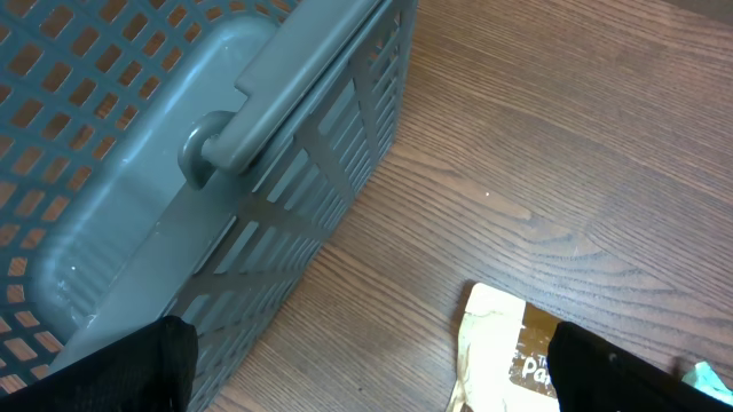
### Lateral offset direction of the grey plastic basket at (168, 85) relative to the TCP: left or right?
Left, that's it.

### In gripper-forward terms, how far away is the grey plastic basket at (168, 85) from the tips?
Around 32.7 cm forward.

